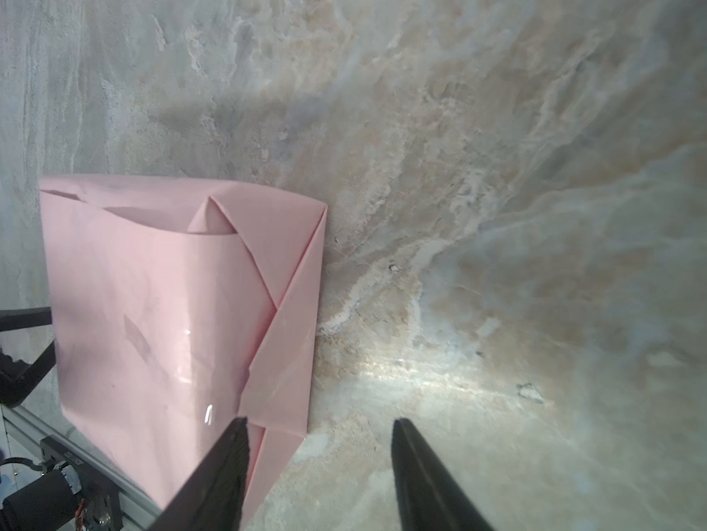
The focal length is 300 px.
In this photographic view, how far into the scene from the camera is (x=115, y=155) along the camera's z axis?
0.762ft

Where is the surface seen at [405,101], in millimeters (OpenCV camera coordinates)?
(22, -69, 137)

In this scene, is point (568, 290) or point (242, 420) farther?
point (568, 290)

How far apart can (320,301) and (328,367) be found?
0.121ft

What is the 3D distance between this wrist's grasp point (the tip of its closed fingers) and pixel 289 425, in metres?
0.08

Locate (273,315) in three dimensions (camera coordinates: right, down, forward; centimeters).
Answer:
(-3.6, 2.1, 12.8)

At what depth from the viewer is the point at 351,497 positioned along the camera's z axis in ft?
0.59

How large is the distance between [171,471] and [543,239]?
17.8 cm

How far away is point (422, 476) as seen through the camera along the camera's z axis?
0.237ft

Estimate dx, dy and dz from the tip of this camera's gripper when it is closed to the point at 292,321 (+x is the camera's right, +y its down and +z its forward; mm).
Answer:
(-19, -25, 49)

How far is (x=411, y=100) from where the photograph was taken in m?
0.14

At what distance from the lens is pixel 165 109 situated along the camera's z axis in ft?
0.66

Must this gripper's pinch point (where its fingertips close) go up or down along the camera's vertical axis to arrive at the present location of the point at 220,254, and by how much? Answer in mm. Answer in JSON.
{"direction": "up", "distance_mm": 54}

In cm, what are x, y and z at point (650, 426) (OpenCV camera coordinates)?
(10.7, 5.5, 12.1)

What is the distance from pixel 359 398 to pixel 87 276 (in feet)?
0.49

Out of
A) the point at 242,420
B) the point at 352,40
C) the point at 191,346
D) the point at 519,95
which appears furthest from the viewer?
the point at 352,40

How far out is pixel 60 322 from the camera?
0.493 ft

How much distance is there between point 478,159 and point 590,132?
0.04m

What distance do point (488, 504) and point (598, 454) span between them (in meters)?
0.05

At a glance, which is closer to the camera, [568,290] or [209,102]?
[568,290]

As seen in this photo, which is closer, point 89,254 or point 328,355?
point 89,254

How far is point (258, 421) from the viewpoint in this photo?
5.25 inches

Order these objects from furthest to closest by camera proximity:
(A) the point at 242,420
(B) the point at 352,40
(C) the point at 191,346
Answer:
(B) the point at 352,40 > (C) the point at 191,346 > (A) the point at 242,420

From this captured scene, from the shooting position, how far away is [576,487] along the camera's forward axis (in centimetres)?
13.3

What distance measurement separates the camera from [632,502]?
12.7cm

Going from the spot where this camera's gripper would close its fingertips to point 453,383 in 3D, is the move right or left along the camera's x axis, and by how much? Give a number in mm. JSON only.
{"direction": "right", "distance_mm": 58}

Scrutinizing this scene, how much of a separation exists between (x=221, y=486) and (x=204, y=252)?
0.07 metres
